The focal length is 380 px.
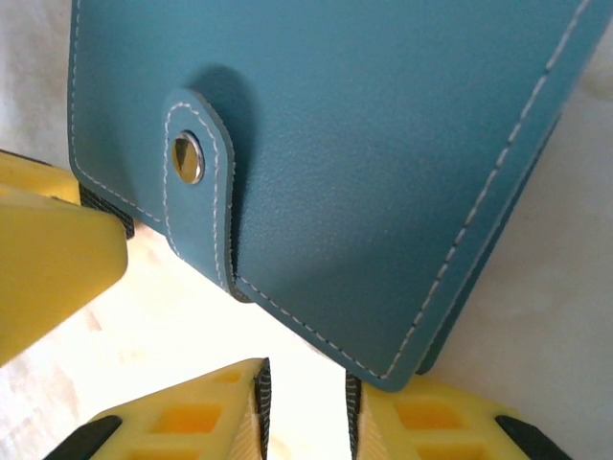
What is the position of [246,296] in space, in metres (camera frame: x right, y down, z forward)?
(-0.013, 0.013, 0.081)

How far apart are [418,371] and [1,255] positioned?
83mm

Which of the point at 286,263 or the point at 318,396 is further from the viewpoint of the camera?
the point at 318,396

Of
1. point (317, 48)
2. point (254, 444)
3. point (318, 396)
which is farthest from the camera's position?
point (318, 396)

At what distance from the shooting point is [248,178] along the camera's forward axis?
7.1 cm

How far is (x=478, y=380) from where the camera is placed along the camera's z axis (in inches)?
3.18

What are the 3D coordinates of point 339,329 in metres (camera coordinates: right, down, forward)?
(0.006, 0.017, 0.069)

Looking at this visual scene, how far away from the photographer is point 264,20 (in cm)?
6.2

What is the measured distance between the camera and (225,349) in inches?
4.71

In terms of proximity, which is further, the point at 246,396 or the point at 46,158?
the point at 46,158

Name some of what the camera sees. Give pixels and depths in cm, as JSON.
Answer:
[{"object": "strap", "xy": [196, 182], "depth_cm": 7.2}]

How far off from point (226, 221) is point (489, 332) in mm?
58

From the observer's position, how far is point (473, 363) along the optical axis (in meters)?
0.080

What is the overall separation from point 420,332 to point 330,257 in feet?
0.063

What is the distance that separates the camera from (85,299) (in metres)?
0.082

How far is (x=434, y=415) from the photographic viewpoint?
7.1 centimetres

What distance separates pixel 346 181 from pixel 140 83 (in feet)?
0.172

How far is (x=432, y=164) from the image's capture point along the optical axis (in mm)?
54
